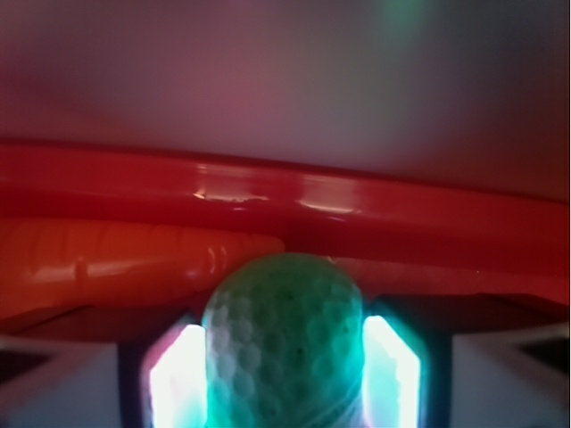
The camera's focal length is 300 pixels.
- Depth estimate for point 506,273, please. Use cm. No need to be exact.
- about 8 cm
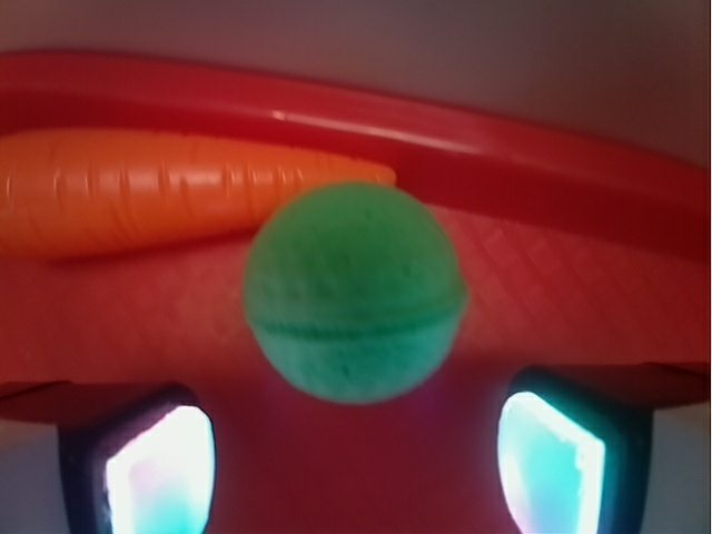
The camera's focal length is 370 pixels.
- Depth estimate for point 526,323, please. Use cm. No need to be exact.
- about 9 cm
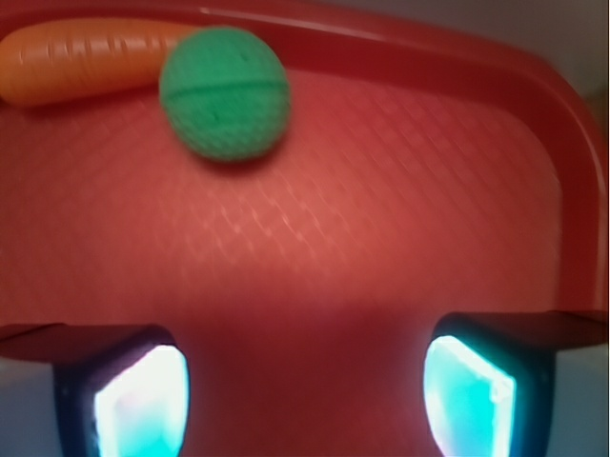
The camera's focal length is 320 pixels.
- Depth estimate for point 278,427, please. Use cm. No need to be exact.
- about 12 cm
